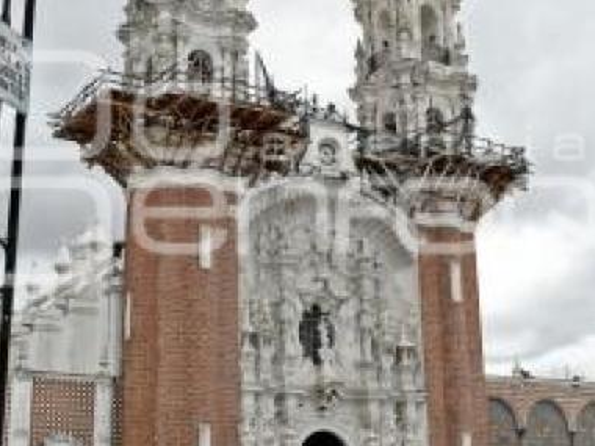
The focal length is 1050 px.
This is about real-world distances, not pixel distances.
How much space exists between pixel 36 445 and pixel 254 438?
5.13 meters

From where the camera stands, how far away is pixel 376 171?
29.7 m

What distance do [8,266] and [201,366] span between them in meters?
20.1

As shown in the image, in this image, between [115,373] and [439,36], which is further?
[439,36]

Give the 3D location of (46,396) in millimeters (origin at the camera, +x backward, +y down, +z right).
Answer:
(-25289, 4134, -5999)

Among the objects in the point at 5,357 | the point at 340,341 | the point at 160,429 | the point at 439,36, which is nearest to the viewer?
the point at 5,357

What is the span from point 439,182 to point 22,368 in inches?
484

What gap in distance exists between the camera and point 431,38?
3393cm

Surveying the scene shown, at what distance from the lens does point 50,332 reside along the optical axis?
89.8 feet

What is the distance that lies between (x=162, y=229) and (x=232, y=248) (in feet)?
6.25

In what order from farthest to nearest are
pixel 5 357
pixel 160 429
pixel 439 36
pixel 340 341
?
1. pixel 439 36
2. pixel 340 341
3. pixel 160 429
4. pixel 5 357

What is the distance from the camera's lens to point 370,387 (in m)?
27.8

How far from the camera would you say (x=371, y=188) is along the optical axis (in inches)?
1158

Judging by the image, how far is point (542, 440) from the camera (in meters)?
41.2

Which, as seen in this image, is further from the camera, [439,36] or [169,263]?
[439,36]

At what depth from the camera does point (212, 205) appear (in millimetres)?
25393

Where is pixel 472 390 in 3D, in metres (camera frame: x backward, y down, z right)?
(-28.74, 4.53, 4.74)

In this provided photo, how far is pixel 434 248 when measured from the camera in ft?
96.8

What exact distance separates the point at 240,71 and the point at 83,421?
32.1 feet

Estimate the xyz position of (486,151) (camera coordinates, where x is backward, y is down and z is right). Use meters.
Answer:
(-29.83, -2.06, 5.38)

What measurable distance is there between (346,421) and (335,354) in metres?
1.74

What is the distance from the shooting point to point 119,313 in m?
26.7
